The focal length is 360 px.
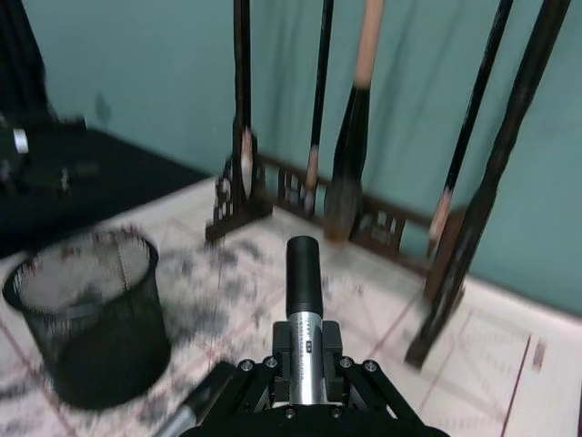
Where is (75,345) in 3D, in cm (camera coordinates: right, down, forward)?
(-12.8, 7.6, 21.3)

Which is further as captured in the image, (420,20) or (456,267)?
(420,20)

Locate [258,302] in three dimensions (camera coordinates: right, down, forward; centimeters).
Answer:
(-2.9, 8.1, 34.4)

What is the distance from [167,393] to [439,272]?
0.748ft

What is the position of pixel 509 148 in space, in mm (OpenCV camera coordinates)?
(143, -45, 229)

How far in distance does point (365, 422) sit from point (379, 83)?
14.02 inches

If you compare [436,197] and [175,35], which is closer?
[436,197]

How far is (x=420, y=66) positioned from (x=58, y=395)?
1.366 feet

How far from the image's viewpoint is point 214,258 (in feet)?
1.32

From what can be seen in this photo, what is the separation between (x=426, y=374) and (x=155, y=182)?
45.9 cm

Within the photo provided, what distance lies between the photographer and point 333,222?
31.6cm

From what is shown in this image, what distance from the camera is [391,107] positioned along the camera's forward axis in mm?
389

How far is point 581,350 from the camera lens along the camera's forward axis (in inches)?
12.06

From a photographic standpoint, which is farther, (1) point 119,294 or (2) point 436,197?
(2) point 436,197

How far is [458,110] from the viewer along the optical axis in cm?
34.9

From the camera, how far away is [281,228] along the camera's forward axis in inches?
18.10

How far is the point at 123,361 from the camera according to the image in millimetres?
235

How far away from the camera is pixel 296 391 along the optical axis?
14.5 centimetres

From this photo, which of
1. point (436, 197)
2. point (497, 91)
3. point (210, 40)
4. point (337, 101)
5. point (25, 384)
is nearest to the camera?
point (25, 384)

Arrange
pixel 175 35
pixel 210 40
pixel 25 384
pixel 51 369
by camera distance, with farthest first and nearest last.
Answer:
1. pixel 175 35
2. pixel 210 40
3. pixel 25 384
4. pixel 51 369

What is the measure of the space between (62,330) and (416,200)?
355mm

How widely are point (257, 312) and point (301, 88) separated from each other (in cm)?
27.9

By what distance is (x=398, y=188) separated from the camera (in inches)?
16.42
